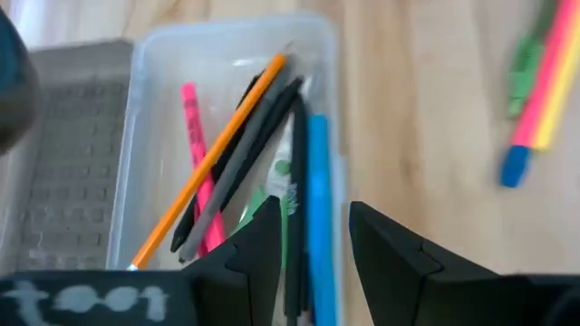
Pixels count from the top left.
Prompt: If the yellow pencil @ column 548, row 118 got shoved toward the orange pencil @ column 141, row 258, would it move to the right from the camera's view?
[A] no [B] yes
Response: A

Prompt: When laying out callouts, which side of the orange pencil @ column 141, row 258, right or left, is nearer the gripper?
[A] left [B] right
Response: B

Prompt: If you rotated this photo by 180 degrees, would the orange pencil @ column 141, row 258 be the higher of the two, compared with the yellow pencil @ column 548, row 118?
[A] no [B] yes
Response: B

Prompt: Are both of these false from the camera's view: 'the yellow pencil @ column 548, row 118 is right of the gripper' and 'the gripper is left of the yellow pencil @ column 548, row 118'?
[A] no [B] yes
Response: A

